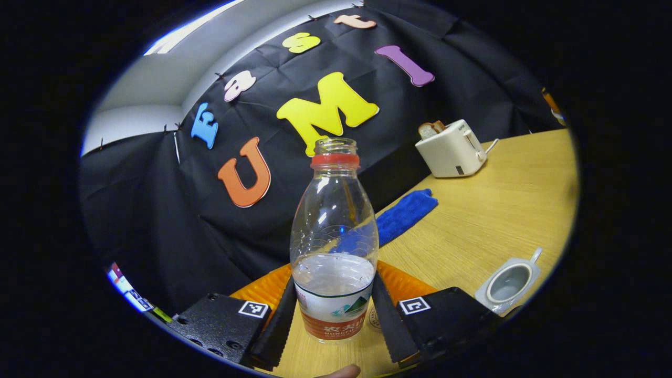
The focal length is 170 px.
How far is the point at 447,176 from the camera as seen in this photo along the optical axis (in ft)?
1.610

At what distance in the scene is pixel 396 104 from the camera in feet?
1.817

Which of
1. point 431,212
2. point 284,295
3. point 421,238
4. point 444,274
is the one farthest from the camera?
point 431,212

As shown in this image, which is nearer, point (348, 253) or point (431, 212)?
point (348, 253)

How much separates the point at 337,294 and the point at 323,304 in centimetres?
1.5

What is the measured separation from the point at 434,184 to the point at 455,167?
5.14 inches

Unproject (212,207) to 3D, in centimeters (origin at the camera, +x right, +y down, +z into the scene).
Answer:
(-59.8, 8.5, 66.0)

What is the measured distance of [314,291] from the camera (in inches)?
3.42

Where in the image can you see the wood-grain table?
(487, 210)

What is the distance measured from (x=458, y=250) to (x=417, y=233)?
133 mm

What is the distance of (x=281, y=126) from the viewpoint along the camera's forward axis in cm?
61.0

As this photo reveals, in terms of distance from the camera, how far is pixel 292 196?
2.032ft

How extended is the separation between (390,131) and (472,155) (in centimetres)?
31.7

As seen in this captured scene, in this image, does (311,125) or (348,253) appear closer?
(348,253)

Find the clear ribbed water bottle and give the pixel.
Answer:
(334, 247)

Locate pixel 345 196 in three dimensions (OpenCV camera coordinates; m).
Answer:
(0.006, 0.002, 0.094)

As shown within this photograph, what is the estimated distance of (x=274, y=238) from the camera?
0.656 meters

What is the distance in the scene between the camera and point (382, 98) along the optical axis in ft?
1.832

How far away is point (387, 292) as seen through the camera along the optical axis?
86 mm
